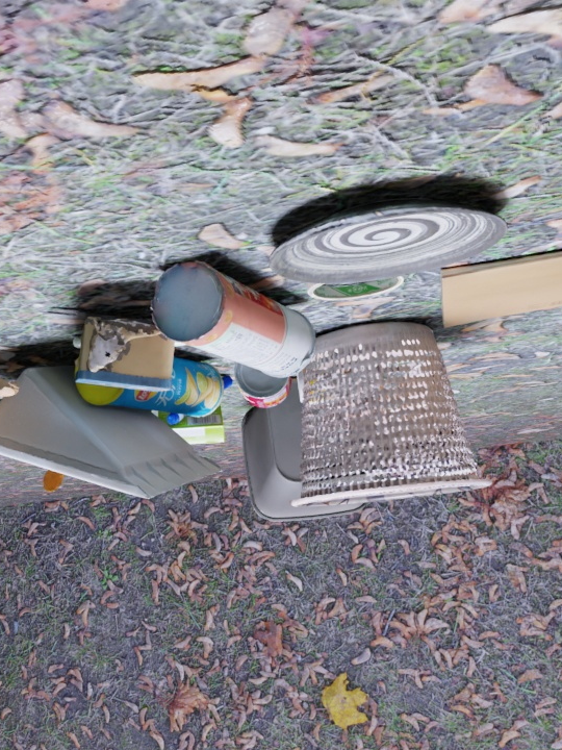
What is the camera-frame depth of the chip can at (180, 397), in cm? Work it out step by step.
Edges: (76, 382), (221, 398)
Actual size across the line of sight ≈ 17.0 cm
Apparent size = sqrt((221 - 76)^2 + (398 - 382)^2) = 146 px
Focal length ≈ 950 px
Depth = focal length * actual size / apparent size = 950 * 17.0 / 146 = 110.6 cm
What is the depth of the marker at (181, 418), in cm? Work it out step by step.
Edges: (171, 426), (232, 380)
Actual size across the line of sight ≈ 10.0 cm
Apparent size = sqrt((232 - 171)^2 + (426 - 380)^2) = 76 px
Depth = focal length * actual size / apparent size = 950 * 10.0 / 76 = 125.0 cm
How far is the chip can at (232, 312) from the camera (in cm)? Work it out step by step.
Edges: (155, 286), (307, 362)
Actual size across the line of sight ≈ 15.4 cm
Apparent size = sqrt((307 - 155)^2 + (362 - 286)^2) = 170 px
Depth = focal length * actual size / apparent size = 950 * 15.4 / 170 = 86.1 cm
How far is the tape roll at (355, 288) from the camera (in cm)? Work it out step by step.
Edges: (308, 291), (402, 283)
Actual size across the line of sight ≈ 8.5 cm
Apparent size = sqrt((402 - 308)^2 + (291 - 283)^2) = 94 px
Depth = focal length * actual size / apparent size = 950 * 8.5 / 94 = 85.9 cm
